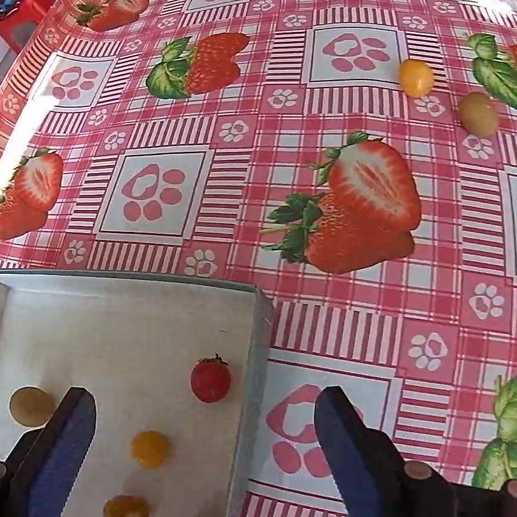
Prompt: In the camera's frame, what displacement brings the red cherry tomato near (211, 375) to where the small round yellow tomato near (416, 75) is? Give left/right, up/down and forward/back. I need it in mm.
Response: right 123, up 168, back 3

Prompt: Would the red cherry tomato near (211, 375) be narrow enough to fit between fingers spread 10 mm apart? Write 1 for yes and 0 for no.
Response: 0

